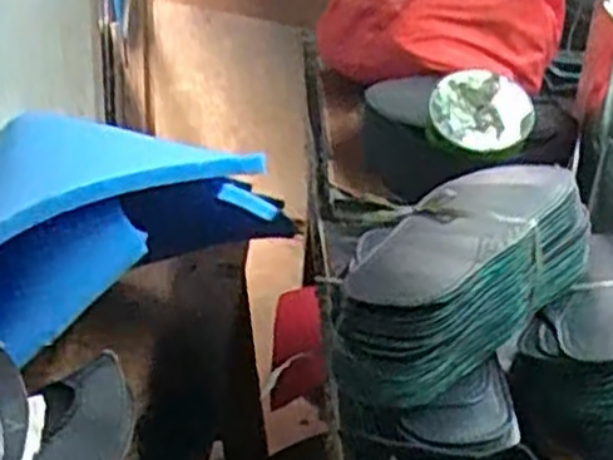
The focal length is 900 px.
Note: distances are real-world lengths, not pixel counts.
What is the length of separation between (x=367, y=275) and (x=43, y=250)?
0.476 m

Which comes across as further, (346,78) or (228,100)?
(228,100)

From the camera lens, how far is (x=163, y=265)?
1309mm

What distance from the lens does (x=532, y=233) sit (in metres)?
0.588

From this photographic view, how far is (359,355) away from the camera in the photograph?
0.523m

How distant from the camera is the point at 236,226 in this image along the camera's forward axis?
3.598ft

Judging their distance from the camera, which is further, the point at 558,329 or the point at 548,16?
the point at 548,16

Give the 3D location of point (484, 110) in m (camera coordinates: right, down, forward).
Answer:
(0.176, -0.118, 0.893)

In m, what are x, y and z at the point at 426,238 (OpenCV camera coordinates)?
(0.077, 0.006, 0.577)

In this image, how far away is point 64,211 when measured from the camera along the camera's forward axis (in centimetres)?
88.8

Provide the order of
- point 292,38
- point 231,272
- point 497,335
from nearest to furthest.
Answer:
point 497,335, point 231,272, point 292,38

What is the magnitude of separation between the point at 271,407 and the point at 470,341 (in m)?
1.142

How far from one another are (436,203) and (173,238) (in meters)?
0.457

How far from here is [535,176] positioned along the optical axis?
27.56 inches

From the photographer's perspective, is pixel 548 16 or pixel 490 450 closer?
pixel 490 450

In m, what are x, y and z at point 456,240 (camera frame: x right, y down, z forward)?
(0.096, 0.006, 0.575)

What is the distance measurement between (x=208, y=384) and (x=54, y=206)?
63.0 cm

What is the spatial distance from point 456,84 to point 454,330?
44.9 centimetres

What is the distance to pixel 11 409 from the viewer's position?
805 millimetres

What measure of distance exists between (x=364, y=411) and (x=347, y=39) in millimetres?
878

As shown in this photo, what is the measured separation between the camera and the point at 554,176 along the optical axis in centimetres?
69.3

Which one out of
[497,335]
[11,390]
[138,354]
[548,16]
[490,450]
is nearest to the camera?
[490,450]

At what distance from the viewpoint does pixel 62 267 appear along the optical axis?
906 mm
